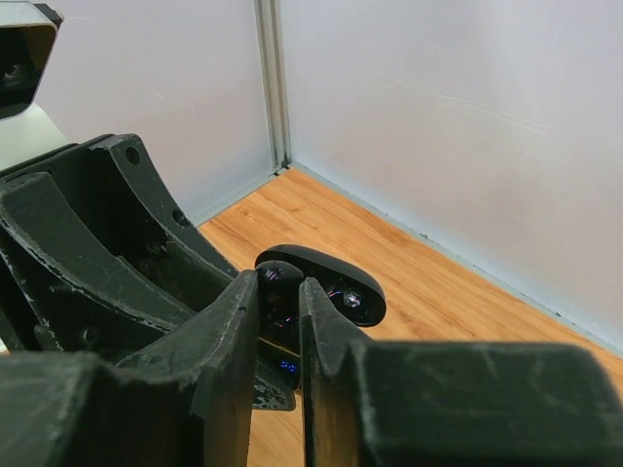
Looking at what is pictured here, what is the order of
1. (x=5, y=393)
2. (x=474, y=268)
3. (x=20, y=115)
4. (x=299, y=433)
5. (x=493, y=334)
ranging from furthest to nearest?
(x=474, y=268) → (x=493, y=334) → (x=299, y=433) → (x=20, y=115) → (x=5, y=393)

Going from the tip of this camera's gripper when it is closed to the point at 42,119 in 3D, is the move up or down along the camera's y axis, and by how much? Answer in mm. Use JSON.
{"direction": "up", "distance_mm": 62}

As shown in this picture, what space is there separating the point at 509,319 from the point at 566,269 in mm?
97

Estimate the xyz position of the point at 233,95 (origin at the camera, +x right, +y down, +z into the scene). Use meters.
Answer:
(-0.139, -0.243, 0.730)

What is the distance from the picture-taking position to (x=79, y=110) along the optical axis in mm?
559

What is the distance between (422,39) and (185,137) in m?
0.404

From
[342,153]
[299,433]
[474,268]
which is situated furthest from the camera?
[342,153]

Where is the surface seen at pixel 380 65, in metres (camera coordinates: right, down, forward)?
(0.098, -0.240, 0.598)

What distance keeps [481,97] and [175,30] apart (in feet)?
1.424

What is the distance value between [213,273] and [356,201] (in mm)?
613

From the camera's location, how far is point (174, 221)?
174 mm

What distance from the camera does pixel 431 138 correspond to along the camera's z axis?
0.601m

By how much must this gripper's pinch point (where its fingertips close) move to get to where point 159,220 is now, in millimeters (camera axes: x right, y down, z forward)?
(-50, -22, 19)

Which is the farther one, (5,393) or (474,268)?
(474,268)

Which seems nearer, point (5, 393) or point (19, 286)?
point (5, 393)

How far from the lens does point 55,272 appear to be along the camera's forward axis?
12.6 centimetres

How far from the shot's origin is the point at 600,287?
53.5 centimetres

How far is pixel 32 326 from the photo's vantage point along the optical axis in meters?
0.145

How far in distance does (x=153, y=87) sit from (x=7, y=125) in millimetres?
519

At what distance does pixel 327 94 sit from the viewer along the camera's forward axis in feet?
2.311

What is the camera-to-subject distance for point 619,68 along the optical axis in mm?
404

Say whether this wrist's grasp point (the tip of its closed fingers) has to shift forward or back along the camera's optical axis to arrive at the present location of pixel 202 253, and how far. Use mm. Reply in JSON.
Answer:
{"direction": "forward", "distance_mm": 24}

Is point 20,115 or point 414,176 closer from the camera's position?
point 20,115

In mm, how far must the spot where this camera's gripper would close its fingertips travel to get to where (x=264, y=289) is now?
10

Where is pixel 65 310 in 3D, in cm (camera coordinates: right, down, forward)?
(-8.3, 2.6, 13.8)

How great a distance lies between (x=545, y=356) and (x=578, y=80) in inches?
19.75

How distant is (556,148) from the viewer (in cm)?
48.4
